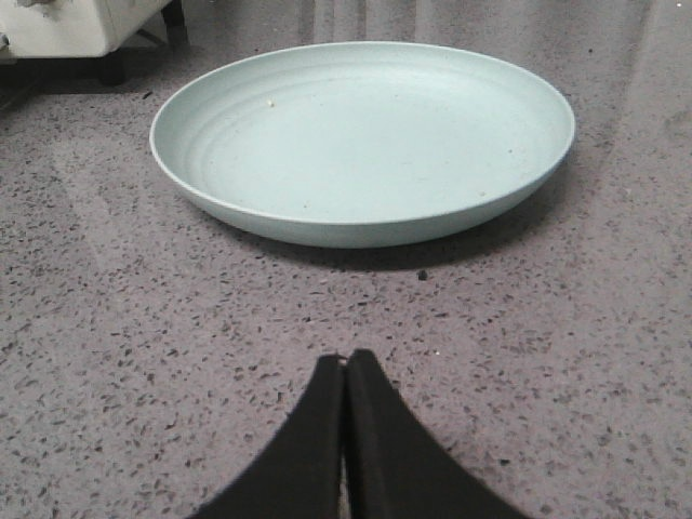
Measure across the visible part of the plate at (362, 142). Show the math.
Physical span ≈ 18.6 cm
Edge pixels: (152, 155), (574, 134)
Apparent span = sqrt((574 - 152)^2 + (155 - 134)^2) = 423 px
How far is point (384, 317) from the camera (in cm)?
18.8
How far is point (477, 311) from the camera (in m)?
0.189
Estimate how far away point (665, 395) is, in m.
0.159
